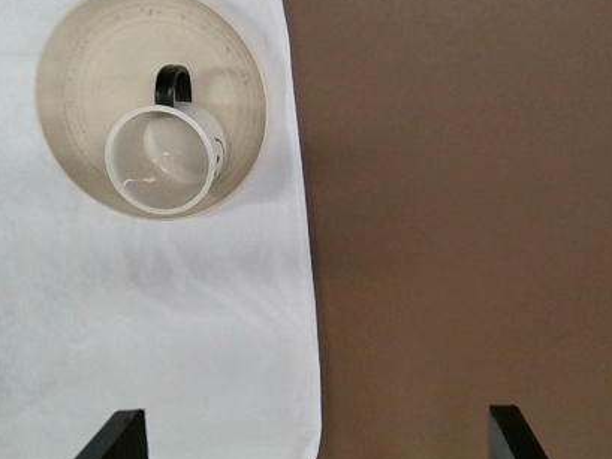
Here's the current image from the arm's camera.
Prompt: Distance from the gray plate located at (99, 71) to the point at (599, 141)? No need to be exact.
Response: Just about 50 centimetres.

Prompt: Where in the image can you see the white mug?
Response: (166, 159)

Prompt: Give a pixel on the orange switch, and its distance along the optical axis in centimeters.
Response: I don't see the orange switch anywhere in the frame.

